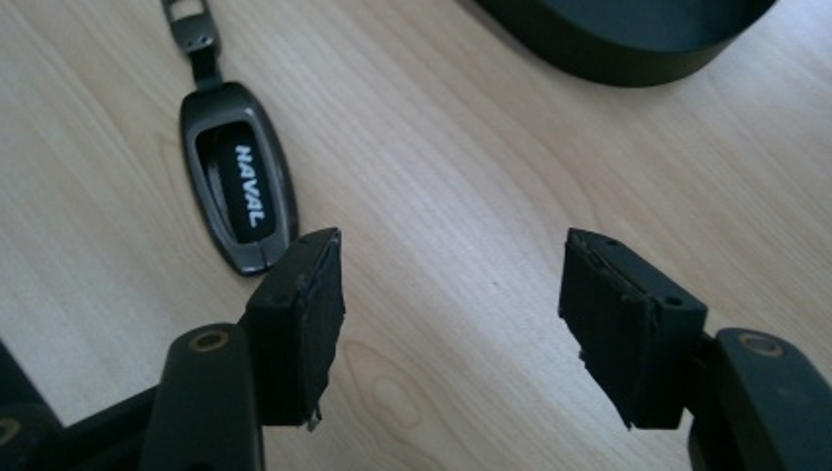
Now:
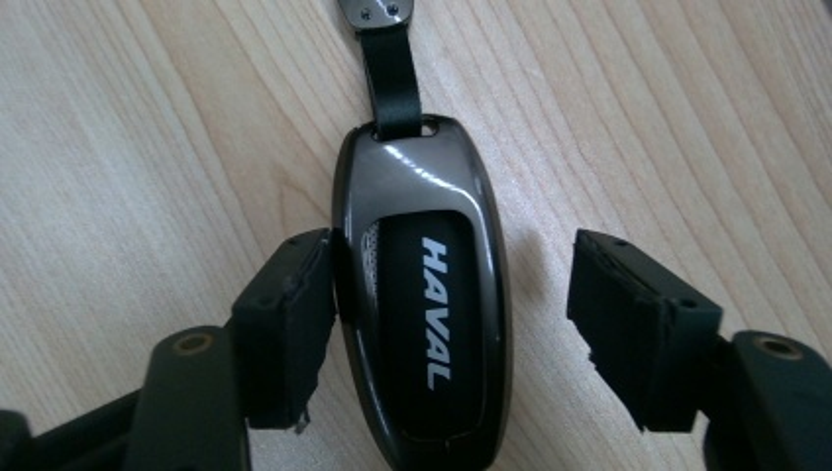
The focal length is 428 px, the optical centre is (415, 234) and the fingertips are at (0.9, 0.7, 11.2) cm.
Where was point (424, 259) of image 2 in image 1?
[237, 156]
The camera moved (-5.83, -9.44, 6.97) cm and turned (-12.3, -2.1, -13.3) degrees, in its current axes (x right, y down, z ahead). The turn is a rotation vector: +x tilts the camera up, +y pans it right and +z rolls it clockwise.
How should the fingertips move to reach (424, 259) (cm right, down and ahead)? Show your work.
In image 1: (237, 156)
Lens distortion: small
Without the rotation = (237, 156) rotated by (12.3, 2.1, 13.3) degrees = (277, 17)
Parallax in y = 17 - 259 = -242 px
Pixels from centre = 17 - 234 = -217 px
Depth = (focal length · move down - pixels from centre · move ahead) / parallax = (428 · (-9.44) - (-217) · 6.97) / (-242) = (-4040.32 - (-1512.49)) / (-242) = -2527.83 / (-242) = 10.4 cm
Right of the camera = (x - centre x) · depth / focal length = (424 - 415) · 10.4 / 428 = 0.2 cm
Down from the camera = (y - centre y) · depth / focal length = (259 - 234) · 10.4 / 428 = 0.6 cm
From the fingertips = (right, down, depth) - fingertips = (0.2, 0.6, 10.4) - (0.9, 0.7, 11.2) = (-0.7, -0.1, -0.8) cm
Would closing now pinch that exact spot? yes
